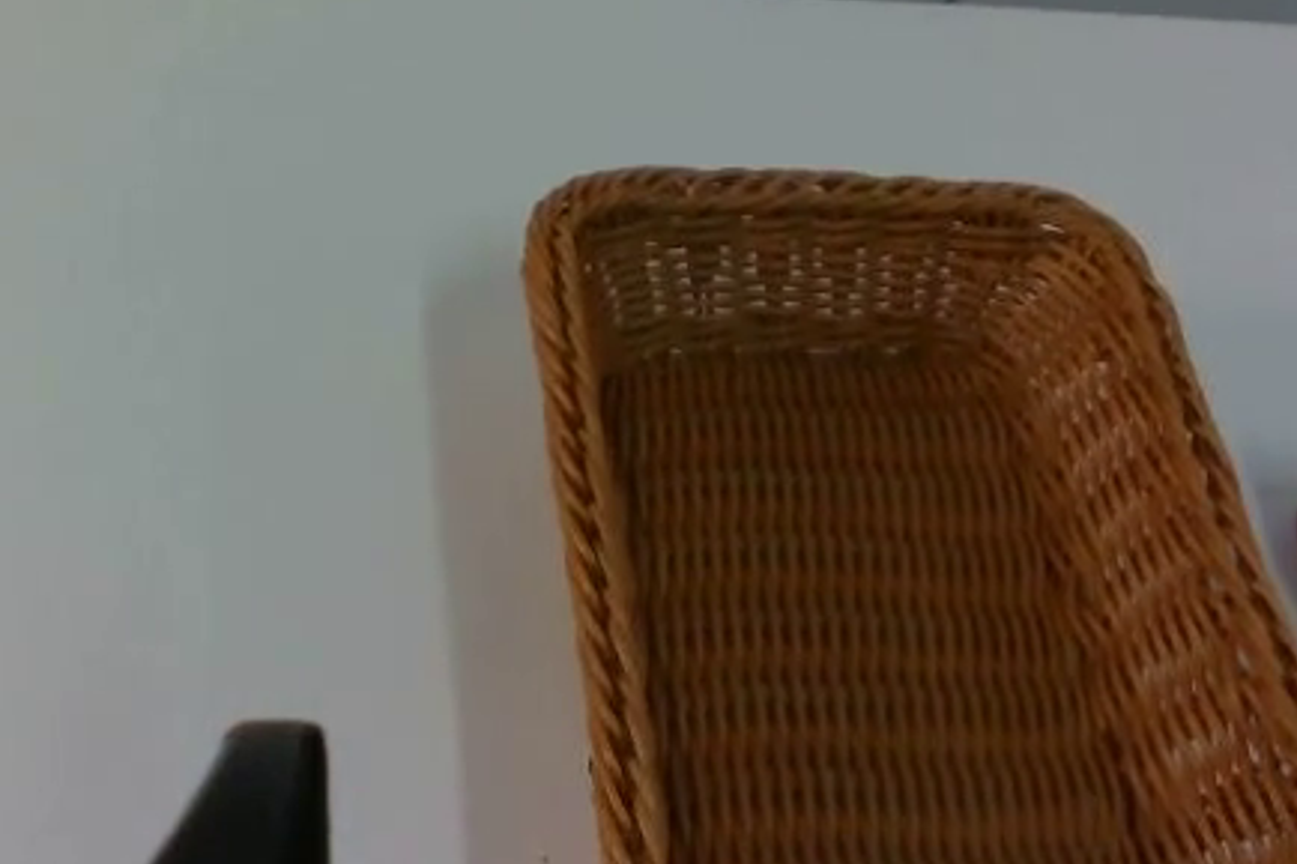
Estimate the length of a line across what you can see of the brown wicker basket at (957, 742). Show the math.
Physical span ≈ 18.0 cm
Edges: (574, 598), (1267, 593)
Apparent span = sqrt((1267 - 574)^2 + (598 - 593)^2) = 693 px
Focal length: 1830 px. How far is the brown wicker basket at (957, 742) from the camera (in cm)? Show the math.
Depth = focal length * physical span / apparent span = 1830 * 18.0 / 693 = 47.5 cm
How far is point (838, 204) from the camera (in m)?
0.56
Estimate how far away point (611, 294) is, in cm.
56.9
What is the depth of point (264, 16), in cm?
68.4
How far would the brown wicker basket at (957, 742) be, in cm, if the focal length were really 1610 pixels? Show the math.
Depth = focal length * physical span / apparent span = 1610 * 18.0 / 693 = 41.8 cm
